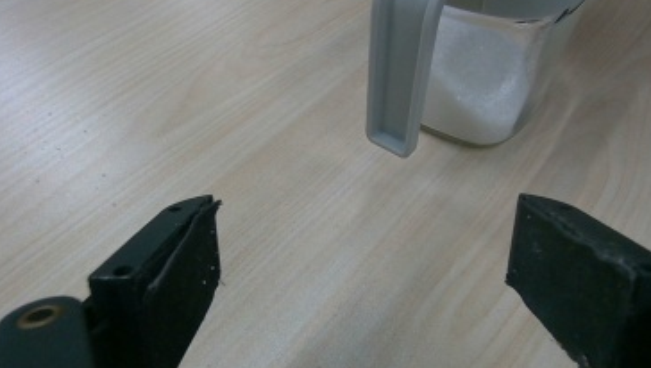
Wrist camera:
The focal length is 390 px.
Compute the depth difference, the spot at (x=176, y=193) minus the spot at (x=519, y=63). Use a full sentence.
The depth of the spot at (x=176, y=193) exceeds that of the spot at (x=519, y=63) by 3.9 centimetres.
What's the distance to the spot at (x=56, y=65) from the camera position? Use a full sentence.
The range from the camera to the spot at (x=56, y=65) is 26.8 centimetres.
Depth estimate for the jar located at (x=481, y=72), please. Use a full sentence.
In camera coordinates, the jar located at (x=481, y=72) has a depth of 15.7 centimetres.
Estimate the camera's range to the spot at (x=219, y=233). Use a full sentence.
Relative to the camera, the spot at (x=219, y=233) sits at a depth of 17.2 centimetres.
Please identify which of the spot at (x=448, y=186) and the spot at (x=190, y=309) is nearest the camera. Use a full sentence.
The spot at (x=448, y=186) and the spot at (x=190, y=309) differ in depth, and the closer of them is the spot at (x=190, y=309).
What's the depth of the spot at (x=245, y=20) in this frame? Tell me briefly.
The depth of the spot at (x=245, y=20) is 28.1 centimetres.
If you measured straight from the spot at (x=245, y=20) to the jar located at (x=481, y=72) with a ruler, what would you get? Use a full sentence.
The Euclidean distance from the spot at (x=245, y=20) to the jar located at (x=481, y=72) measures 18.8 centimetres.
